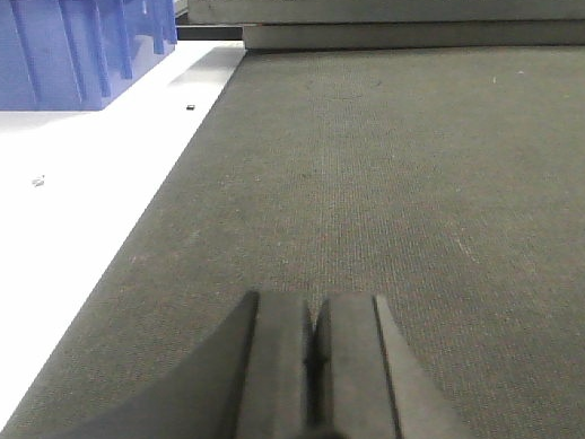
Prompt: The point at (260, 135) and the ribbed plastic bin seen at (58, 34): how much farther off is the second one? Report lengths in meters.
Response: 0.102

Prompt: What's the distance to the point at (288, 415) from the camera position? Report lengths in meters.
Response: 0.078

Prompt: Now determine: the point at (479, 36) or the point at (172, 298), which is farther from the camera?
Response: point at (479, 36)

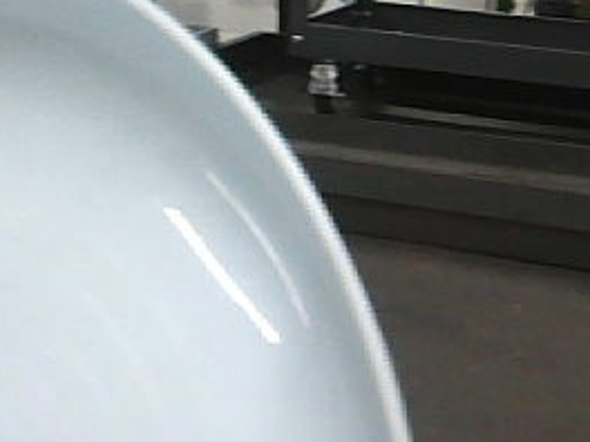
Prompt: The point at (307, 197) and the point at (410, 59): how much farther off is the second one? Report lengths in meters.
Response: 1.637

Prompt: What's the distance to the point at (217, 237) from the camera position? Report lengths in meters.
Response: 0.170

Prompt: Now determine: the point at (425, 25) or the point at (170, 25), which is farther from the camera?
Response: point at (425, 25)

